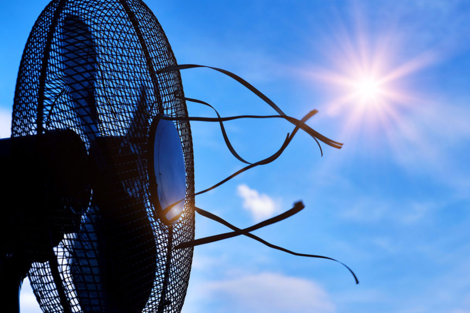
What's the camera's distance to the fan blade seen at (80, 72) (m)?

0.74 metres

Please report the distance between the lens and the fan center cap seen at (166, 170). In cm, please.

80 centimetres

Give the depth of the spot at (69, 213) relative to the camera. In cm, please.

75 centimetres

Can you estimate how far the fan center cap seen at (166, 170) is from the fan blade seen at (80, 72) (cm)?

15 centimetres

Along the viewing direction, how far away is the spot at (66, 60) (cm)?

75 centimetres

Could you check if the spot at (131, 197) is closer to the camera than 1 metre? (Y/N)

Y

